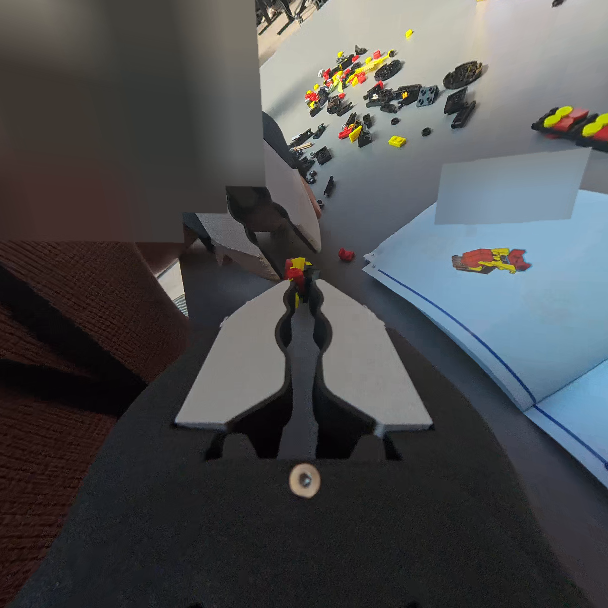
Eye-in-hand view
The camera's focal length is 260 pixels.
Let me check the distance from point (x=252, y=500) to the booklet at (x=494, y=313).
roughly 130 mm
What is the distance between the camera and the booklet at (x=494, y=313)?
roughly 122 mm
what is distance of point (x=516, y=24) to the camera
roughly 245 mm
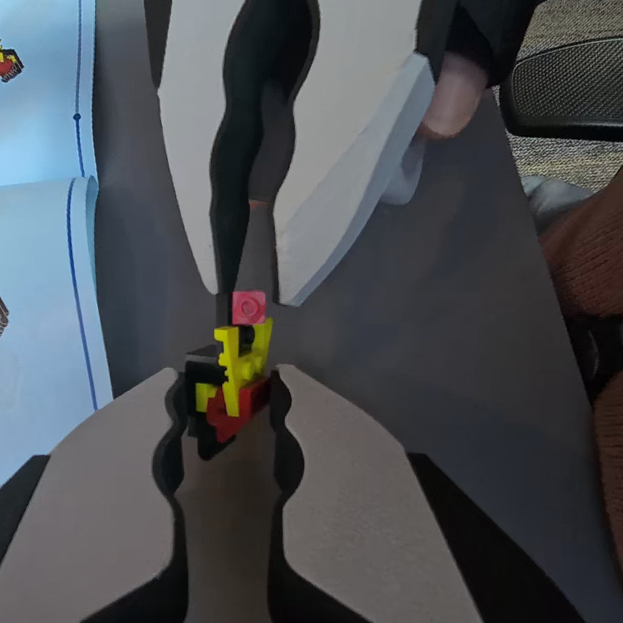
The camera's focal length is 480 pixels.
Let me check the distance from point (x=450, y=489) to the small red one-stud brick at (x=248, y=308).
roughly 62 mm
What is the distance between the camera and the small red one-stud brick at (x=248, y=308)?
roughly 119 mm
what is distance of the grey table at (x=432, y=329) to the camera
roughly 201 mm
